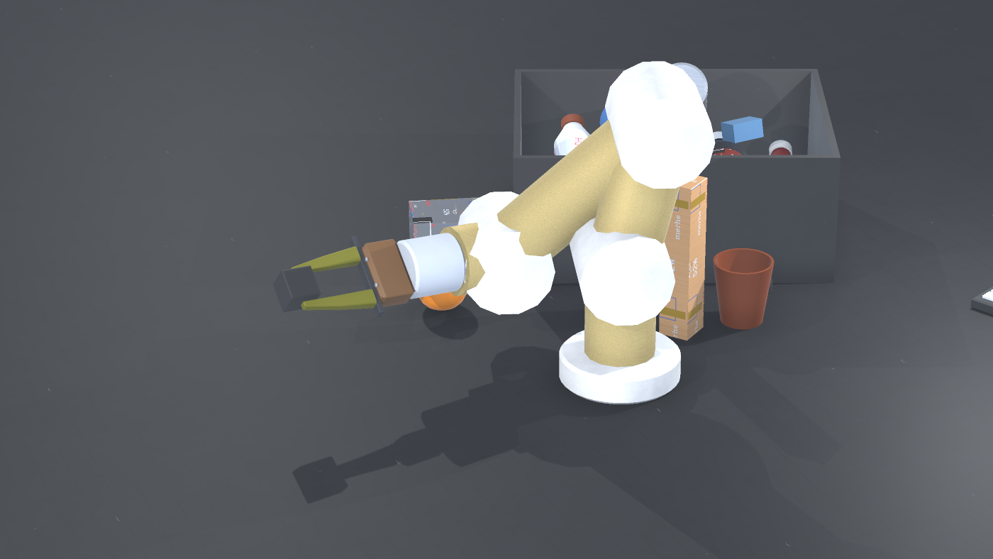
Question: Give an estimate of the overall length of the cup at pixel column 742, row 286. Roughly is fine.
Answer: 0.1m

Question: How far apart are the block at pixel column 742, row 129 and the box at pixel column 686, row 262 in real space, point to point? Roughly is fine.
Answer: 0.3m

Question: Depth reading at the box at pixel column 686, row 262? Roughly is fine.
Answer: 3.2m

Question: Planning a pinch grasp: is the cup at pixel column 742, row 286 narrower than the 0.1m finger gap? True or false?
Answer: True

